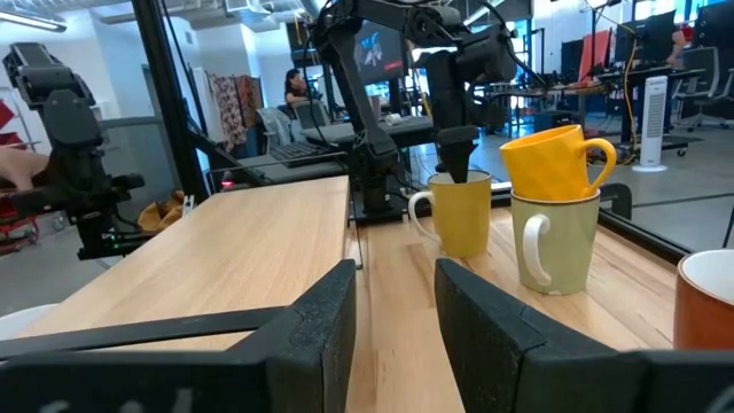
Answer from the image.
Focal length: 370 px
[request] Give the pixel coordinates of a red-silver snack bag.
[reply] No red-silver snack bag in this image
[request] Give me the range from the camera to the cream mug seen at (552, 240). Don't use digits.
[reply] Forty-two centimetres
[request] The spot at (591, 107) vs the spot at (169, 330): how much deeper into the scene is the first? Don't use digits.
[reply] Four hundred thirty-four centimetres
